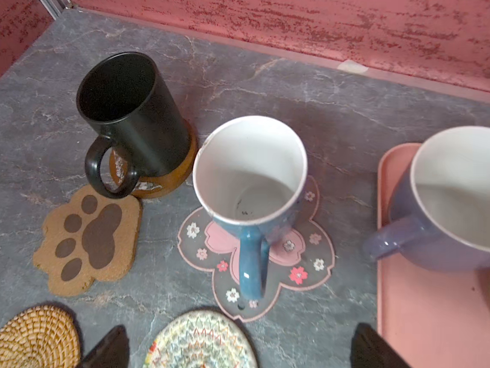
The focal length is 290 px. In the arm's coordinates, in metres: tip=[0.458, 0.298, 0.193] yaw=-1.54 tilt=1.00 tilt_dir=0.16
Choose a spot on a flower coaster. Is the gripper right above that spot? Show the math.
Flower coaster: at (300, 268)
Where the gripper would land: (273, 352)
Offset right in the picture ≈ 0.031 m
Offset up in the picture ≈ 0.063 m
Picture right, in the arm's axes = (cos(yaw), sin(yaw)) = (cos(-1.54), sin(-1.54)) = (0.031, -1.000)
Picture up, in the arm's axes = (-sin(yaw), cos(yaw)) = (1.000, 0.031)
Move = offset right * picture right + offset up * picture up = 0.031 * (0.031, -1.000) + 0.063 * (1.000, 0.031) = (0.064, -0.029) m
Target = tip + move = (0.458, 0.298) + (0.064, -0.029) = (0.522, 0.269) m
Distance to move = sqrt(0.064^2 + (-0.029)^2) = 0.070 m
Lined up (within 0.02 m)? 0.070 >= 0.02, so no
